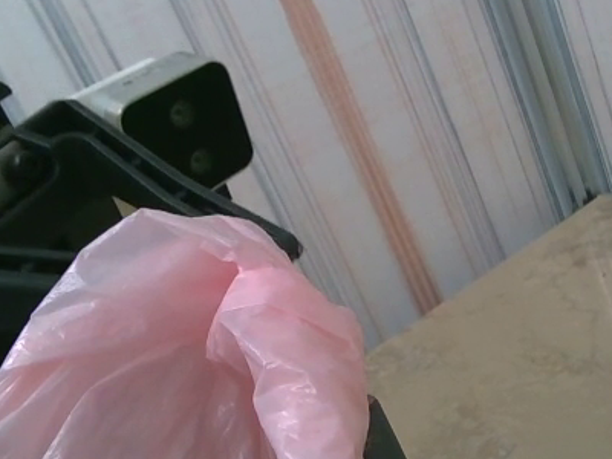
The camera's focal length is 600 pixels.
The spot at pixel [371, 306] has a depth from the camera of six hundred ninety-one millimetres.
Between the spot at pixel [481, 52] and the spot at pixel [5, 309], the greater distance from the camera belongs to the spot at pixel [481, 52].
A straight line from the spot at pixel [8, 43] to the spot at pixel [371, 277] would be four hundred twenty-eight millimetres long.
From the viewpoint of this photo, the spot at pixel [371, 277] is six hundred eighty-seven millimetres away.
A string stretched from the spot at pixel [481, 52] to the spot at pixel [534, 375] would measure four hundred eight millimetres.
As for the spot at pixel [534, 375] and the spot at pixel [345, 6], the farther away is the spot at pixel [345, 6].
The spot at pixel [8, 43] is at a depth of five hundred forty millimetres.
